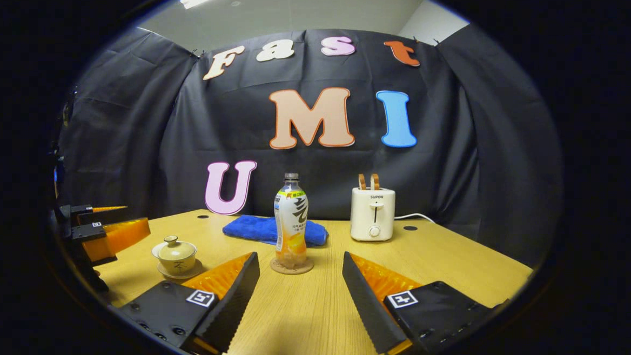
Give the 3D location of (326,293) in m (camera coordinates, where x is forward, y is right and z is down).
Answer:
(0.220, 0.021, 0.209)

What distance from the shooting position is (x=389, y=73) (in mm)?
647

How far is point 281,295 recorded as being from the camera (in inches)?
8.20

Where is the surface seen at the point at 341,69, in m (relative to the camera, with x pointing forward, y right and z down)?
(0.707, 0.136, -0.609)

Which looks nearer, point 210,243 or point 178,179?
point 210,243

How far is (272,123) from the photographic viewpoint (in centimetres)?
75.2

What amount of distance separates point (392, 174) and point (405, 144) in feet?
0.50

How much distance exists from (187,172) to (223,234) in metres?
0.62

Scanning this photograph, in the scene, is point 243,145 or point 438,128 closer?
point 438,128

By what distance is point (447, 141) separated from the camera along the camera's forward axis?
589mm

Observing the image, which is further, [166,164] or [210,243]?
[166,164]

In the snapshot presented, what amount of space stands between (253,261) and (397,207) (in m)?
0.67

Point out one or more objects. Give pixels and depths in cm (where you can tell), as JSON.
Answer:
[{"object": "coaster", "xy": [291, 266], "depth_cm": 29.3}, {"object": "water bottle", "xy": [290, 221]}]

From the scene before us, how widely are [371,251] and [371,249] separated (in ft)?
0.05

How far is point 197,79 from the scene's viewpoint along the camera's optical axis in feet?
2.69

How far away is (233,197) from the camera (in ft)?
2.46

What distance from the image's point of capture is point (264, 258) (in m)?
0.34

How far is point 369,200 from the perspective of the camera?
43.5cm
